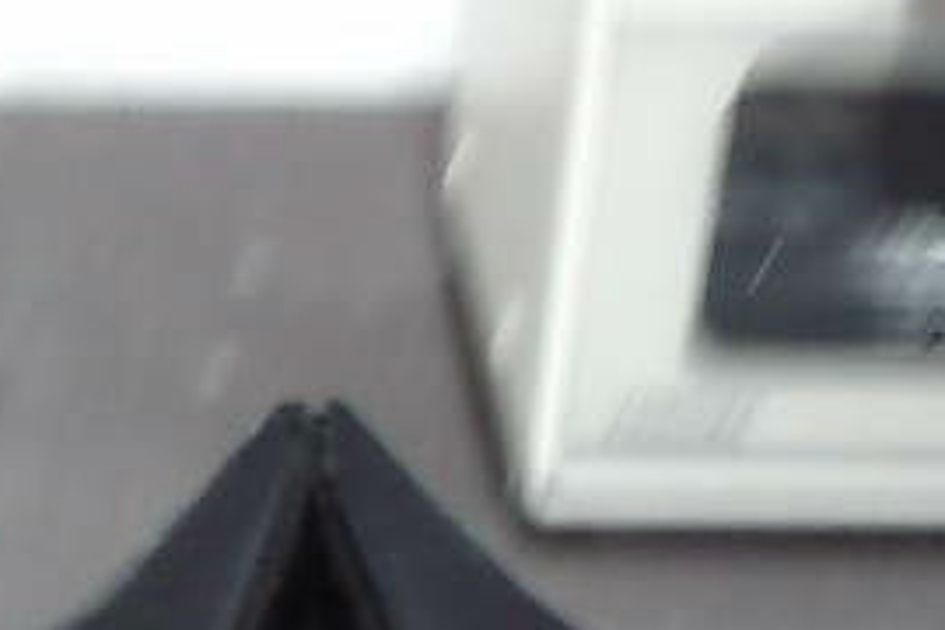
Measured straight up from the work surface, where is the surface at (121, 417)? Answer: ~0.000 metres
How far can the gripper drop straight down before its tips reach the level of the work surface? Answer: ~0.222 metres
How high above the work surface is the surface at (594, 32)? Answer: ~0.166 metres
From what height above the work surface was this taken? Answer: ~0.298 metres
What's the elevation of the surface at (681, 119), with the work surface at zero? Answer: ~0.142 metres
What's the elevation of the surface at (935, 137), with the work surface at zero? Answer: ~0.139 metres
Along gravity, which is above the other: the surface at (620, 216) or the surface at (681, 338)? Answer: the surface at (620, 216)
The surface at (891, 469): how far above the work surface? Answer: ~0.031 metres
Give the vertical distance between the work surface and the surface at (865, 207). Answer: ~0.117 metres
